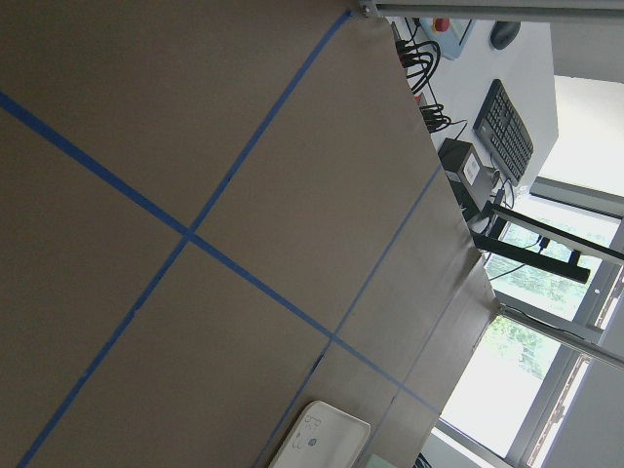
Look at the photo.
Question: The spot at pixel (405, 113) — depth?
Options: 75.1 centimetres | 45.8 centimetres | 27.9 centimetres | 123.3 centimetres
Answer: 75.1 centimetres

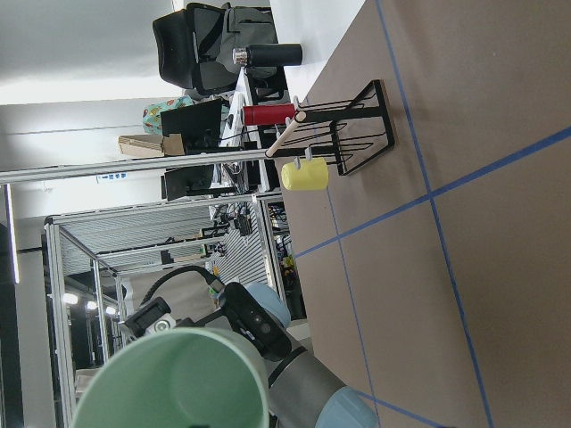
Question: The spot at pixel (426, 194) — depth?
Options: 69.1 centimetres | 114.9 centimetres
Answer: 69.1 centimetres

